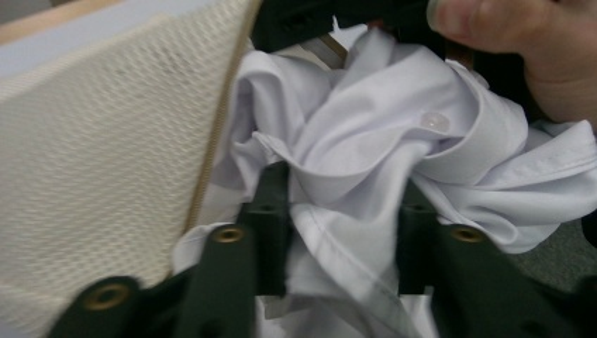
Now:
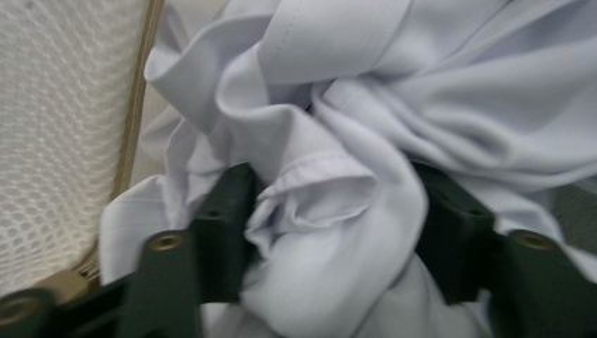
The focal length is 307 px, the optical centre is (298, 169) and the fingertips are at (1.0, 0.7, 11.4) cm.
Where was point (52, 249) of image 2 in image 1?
[146, 272]
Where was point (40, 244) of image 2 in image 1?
[135, 267]
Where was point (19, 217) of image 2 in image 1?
[117, 246]
